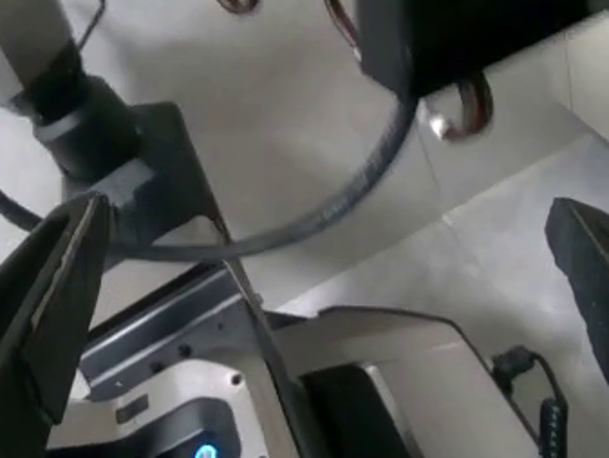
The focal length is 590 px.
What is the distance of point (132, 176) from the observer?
1.814 feet

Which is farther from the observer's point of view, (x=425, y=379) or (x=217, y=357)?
(x=425, y=379)

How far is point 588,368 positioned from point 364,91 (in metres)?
0.45

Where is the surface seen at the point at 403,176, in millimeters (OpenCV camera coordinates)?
(151, -80, 904)

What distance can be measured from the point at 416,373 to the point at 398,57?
0.53 meters

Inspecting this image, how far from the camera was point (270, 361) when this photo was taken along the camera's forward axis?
419 mm

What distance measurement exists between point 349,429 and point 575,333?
364mm

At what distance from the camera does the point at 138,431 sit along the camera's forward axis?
0.41 metres

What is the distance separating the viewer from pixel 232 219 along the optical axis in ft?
2.90

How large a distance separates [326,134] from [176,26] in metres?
0.26

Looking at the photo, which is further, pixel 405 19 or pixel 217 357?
pixel 217 357

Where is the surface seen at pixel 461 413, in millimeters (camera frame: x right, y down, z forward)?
(145, 170, 549)

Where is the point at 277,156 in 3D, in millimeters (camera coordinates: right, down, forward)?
(-38, -102, 831)

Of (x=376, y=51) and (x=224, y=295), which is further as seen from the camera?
(x=224, y=295)

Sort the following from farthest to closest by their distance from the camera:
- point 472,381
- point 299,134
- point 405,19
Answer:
1. point 299,134
2. point 472,381
3. point 405,19

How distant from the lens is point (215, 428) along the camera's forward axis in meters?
0.39

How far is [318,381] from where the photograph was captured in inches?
24.78

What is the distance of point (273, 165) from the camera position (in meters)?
0.84

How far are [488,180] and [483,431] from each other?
505mm

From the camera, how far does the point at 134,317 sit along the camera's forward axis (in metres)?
0.46

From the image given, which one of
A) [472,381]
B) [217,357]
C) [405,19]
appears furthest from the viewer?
[472,381]

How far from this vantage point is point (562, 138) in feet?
3.06

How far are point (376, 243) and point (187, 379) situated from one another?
1.950 feet
